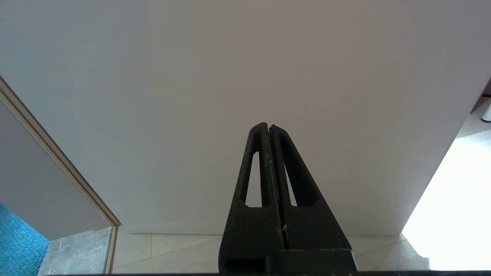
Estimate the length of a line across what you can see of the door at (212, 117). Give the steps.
True size ≈ 93.2 cm
Edge pixels: (36, 117), (465, 117)
Apparent size = 465 - 36 = 429 px
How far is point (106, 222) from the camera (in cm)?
89.2
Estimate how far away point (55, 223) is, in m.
0.849
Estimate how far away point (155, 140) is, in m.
0.593
